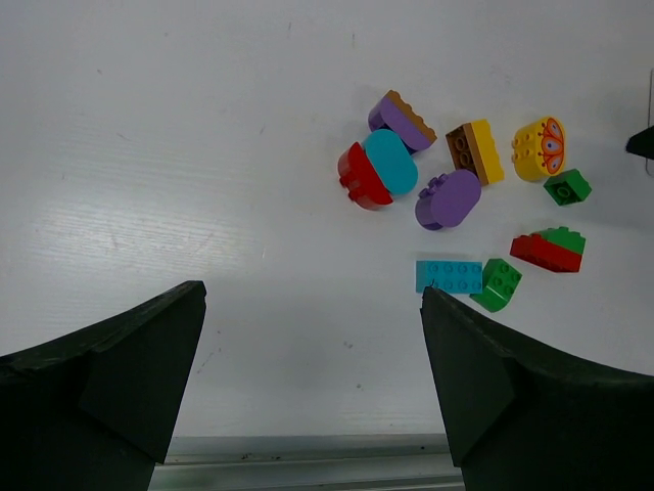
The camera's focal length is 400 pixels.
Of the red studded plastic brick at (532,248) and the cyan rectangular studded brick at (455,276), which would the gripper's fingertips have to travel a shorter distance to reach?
cyan rectangular studded brick
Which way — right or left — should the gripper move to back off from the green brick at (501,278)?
left
